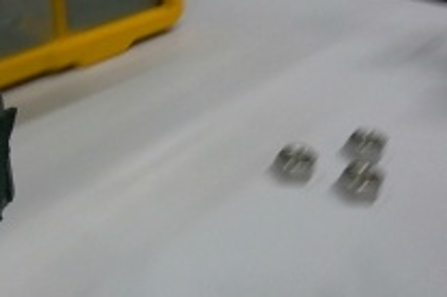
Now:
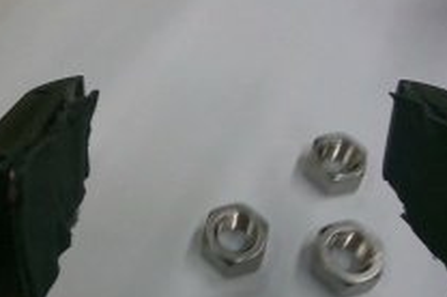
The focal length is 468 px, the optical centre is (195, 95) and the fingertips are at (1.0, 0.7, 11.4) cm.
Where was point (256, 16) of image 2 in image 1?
[333, 80]
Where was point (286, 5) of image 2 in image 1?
[356, 77]
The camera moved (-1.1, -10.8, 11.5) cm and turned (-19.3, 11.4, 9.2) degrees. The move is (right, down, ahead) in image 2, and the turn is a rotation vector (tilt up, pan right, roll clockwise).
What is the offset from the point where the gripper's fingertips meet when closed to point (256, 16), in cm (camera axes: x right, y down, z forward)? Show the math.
Match in image 1: (333, 80)
Lens distortion: small
With the camera's turn undone = (333, 80) rotated by (19.3, -11.4, -9.2) degrees = (225, -98)
Parallax in y = -98 - 16 = -114 px
Pixels from centre = -98 - 95 = -193 px
Depth = (focal length * move down - pixels from centre * move ahead) / parallax = (468 * (-10.8) - (-193) * 11.5) / (-114) = (-5054.4 - (-2219.5)) / (-114) = -2834.9 / (-114) = 24.9 cm
Right of the camera = (x - centre x) * depth / focal length = (256 - 195) * 24.9 / 468 = 3.2 cm
Down from the camera = (y - centre y) * depth / focal length = (16 - 95) * 24.9 / 468 = -4.2 cm
Offset = (right, down, depth) - fingertips = (3.2, -4.2, 24.9) - (1.0, 0.7, 11.4) = (2.2, -4.9, 13.5) cm
Would closing now pinch that exact spot? no
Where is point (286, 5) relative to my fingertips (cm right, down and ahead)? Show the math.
Match in image 1: (356, 77)
Lens distortion: small
With the camera's turn undone = (356, 77) rotated by (19.3, -11.4, -9.2) degrees = (247, -104)
Parallax in y = -104 - 5 = -109 px
Pixels from centre = -104 - 95 = -199 px
Depth = (focal length * move down - pixels from centre * move ahead) / parallax = (468 * (-10.8) - (-199) * 11.5) / (-109) = (-5054.4 - (-2288.5)) / (-109) = -2765.9 / (-109) = 25.4 cm
Right of the camera = (x - centre x) * depth / focal length = (286 - 195) * 25.4 / 468 = 4.9 cm
Down from the camera = (y - centre y) * depth / focal length = (5 - 95) * 25.4 / 468 = -4.9 cm
Offset = (right, down, depth) - fingertips = (4.9, -4.9, 25.4) - (1.0, 0.7, 11.4) = (3.9, -5.6, 14.0) cm
Would closing now pinch that exact spot? no
